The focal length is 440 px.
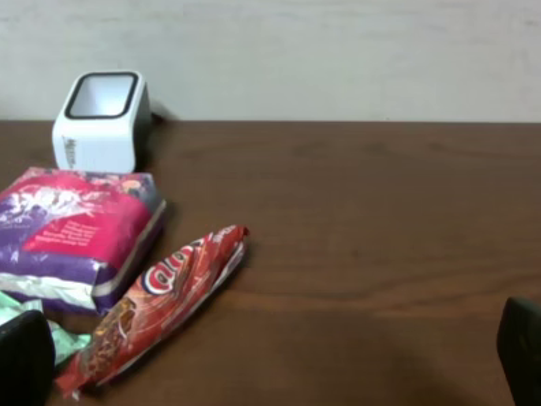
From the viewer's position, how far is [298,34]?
542 millimetres

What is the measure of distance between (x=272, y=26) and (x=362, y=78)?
5.23 inches

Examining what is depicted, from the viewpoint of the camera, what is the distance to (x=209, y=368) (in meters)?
0.284

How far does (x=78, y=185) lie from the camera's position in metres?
0.364

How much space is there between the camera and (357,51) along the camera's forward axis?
54.9 centimetres

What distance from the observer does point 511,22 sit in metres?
0.519

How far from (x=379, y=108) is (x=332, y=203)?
0.213 m

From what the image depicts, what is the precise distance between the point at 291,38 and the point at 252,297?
349 mm

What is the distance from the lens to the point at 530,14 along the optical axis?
20.19 inches

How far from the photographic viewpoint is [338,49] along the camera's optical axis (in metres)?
0.549

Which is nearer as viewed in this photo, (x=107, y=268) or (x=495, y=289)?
(x=107, y=268)

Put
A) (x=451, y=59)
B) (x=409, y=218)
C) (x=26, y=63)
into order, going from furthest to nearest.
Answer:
(x=26, y=63) > (x=451, y=59) > (x=409, y=218)

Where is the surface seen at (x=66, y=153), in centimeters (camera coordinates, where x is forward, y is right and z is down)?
(46.7, -21.7, -5.3)

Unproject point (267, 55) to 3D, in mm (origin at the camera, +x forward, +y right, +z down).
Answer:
(559, -4, -189)

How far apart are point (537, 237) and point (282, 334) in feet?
0.806

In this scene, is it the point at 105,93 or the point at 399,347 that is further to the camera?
the point at 105,93

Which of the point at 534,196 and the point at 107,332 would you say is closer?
the point at 107,332

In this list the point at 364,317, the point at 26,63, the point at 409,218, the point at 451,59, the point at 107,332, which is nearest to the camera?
the point at 107,332

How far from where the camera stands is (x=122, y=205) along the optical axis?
34.1 cm

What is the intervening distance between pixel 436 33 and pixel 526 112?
0.167 meters

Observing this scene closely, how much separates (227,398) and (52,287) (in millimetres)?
138

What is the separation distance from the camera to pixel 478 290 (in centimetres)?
33.5

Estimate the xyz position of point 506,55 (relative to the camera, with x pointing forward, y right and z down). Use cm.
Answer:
(54.0, 29.1, -18.3)
